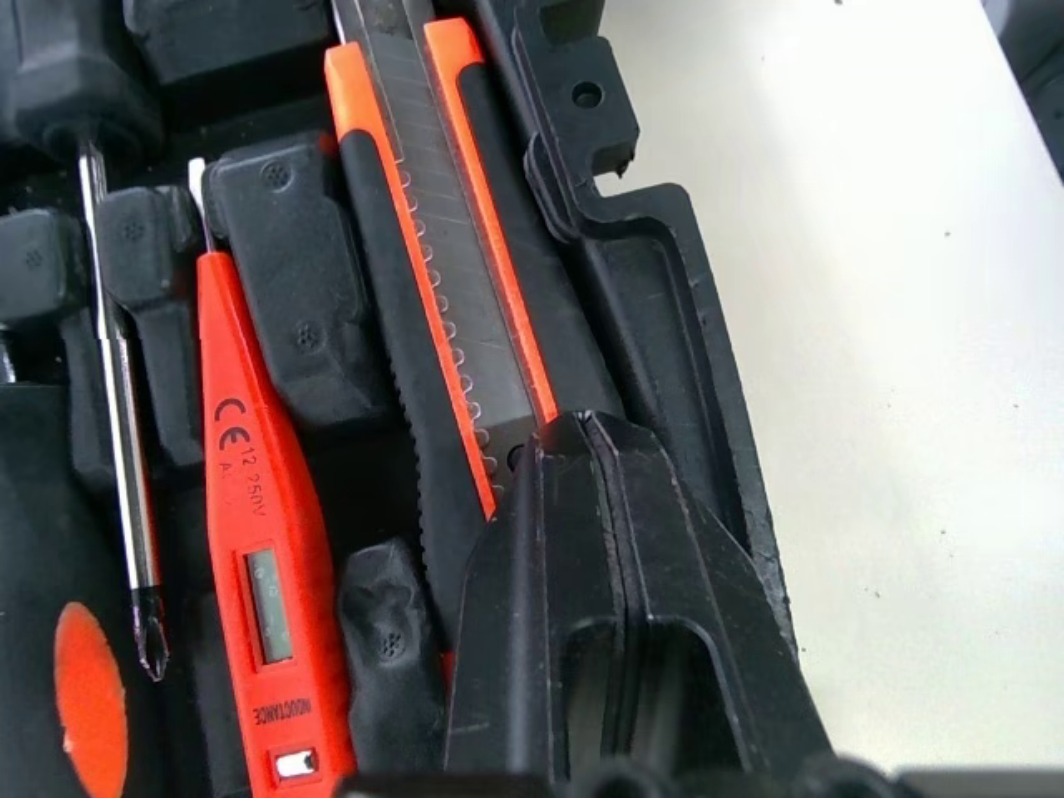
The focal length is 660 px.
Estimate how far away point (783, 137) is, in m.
0.127
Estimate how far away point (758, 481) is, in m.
0.089
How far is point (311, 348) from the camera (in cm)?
10.2
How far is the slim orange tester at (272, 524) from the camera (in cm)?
9.2
